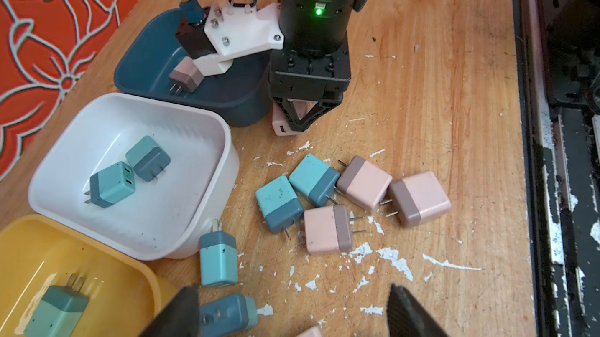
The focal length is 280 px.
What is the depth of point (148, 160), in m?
0.367
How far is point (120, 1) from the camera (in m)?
0.609
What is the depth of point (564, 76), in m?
0.324
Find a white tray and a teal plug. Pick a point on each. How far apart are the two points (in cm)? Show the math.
White tray: at (154, 226), depth ≈ 34.9 cm
Teal plug: at (62, 304), depth ≈ 29.8 cm
Offset across the image ≈ 9.7 cm
Depth offset = 34.9 - 29.8 = 5.1 cm
Distance = √(offset across the image² + depth offset²) = √(9.7² + 5.1²) = 11.0 cm
